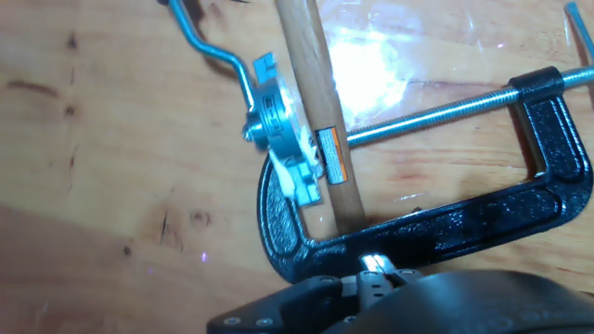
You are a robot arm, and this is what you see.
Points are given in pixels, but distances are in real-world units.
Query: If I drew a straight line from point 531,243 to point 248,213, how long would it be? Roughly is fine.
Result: 0.28 meters.
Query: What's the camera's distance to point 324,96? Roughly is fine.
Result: 0.35 meters.
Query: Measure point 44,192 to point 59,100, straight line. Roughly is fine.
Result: 0.10 meters.
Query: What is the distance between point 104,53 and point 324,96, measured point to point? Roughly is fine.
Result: 0.26 meters.
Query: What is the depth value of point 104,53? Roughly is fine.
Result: 0.45 meters.
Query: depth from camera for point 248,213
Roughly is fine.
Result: 0.44 meters.
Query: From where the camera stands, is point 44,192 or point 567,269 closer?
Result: Point 567,269.
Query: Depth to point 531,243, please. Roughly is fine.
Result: 0.41 meters.
